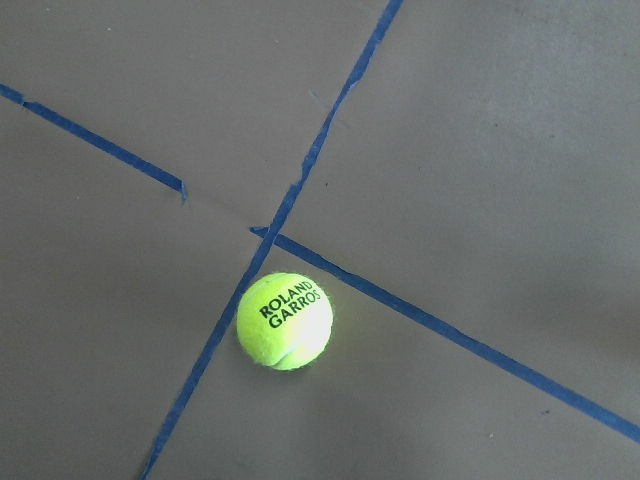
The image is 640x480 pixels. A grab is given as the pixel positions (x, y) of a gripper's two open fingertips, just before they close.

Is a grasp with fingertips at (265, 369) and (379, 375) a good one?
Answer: No

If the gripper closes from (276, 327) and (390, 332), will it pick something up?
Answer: No

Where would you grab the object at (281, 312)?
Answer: [[262, 262], [310, 378]]

